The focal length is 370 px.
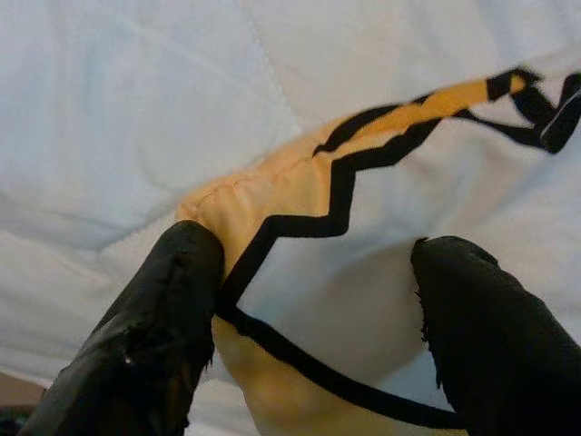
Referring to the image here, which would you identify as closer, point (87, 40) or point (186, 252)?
point (186, 252)

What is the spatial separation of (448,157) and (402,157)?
13 millimetres

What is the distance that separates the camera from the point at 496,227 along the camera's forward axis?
4.13 inches

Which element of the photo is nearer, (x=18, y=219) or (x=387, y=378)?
(x=387, y=378)

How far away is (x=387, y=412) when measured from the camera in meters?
0.10

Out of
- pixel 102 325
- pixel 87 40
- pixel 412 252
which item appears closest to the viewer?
pixel 102 325

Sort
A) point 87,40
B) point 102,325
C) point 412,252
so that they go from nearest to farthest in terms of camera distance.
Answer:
1. point 102,325
2. point 412,252
3. point 87,40

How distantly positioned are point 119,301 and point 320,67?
8.9 centimetres

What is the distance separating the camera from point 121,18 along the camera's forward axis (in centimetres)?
12.1

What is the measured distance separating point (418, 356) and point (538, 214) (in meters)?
0.05

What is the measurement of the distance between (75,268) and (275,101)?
0.291 feet

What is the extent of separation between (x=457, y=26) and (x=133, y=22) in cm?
10.5

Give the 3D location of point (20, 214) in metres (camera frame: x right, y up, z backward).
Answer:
(-0.091, 0.000, -0.123)

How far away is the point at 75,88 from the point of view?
4.65 inches

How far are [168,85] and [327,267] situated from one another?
7.4cm

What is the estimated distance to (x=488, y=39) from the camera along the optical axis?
112mm

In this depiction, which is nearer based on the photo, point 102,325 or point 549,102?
point 102,325

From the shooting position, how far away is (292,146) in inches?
4.24

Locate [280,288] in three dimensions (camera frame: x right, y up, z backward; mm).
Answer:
(-3, -19, -96)

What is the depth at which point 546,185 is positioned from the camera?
0.336 ft

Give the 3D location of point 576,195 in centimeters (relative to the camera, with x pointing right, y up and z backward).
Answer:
(7.8, 0.6, -10.0)

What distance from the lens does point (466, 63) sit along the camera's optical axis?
4.33 inches

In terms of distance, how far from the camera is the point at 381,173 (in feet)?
0.33
